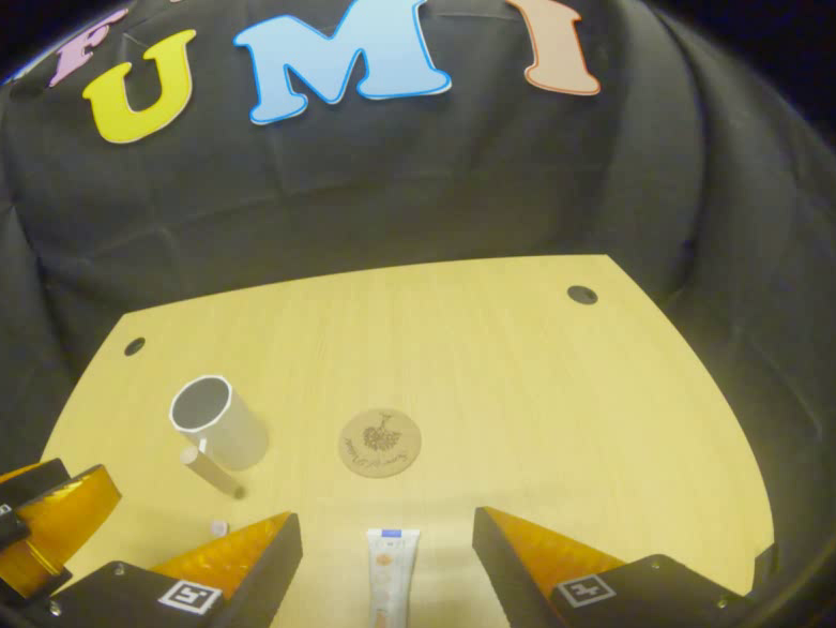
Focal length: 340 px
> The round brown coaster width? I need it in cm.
9.6 cm.
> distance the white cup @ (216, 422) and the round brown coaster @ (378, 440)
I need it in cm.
18.4 cm.
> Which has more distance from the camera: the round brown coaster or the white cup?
The round brown coaster.
